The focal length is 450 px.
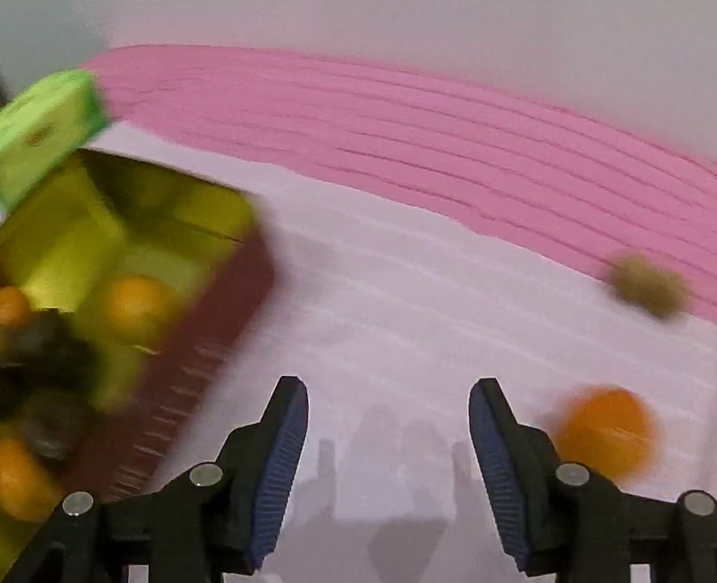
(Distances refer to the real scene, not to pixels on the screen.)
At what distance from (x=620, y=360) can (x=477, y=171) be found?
0.470 ft

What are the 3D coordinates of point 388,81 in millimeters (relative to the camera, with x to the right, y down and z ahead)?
(22, -169, 332)

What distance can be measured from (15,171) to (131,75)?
0.196 meters

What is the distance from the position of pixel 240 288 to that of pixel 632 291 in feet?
0.621

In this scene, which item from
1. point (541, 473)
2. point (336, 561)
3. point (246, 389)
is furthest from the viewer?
point (246, 389)

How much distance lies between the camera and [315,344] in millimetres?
208

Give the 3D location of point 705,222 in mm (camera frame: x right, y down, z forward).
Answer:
(224, -42, 224)

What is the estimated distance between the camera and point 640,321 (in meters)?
0.196

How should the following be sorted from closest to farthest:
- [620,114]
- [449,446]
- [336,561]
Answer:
[336,561] < [449,446] < [620,114]

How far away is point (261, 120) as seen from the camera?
320mm

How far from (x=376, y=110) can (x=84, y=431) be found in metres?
0.279

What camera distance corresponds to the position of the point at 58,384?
20.3 centimetres

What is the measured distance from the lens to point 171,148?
1.027 ft

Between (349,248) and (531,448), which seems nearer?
(531,448)

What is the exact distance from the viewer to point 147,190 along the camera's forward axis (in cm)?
25.0

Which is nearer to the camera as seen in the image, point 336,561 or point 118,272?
point 336,561

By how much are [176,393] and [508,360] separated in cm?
14.5

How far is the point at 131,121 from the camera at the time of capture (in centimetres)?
34.4

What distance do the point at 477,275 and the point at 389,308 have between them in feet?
0.160

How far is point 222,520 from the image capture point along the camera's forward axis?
7.2 centimetres

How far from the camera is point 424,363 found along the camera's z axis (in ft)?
0.649

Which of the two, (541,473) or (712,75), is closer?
(541,473)

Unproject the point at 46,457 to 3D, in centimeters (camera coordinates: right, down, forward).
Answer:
(-13.8, 7.4, 15.2)
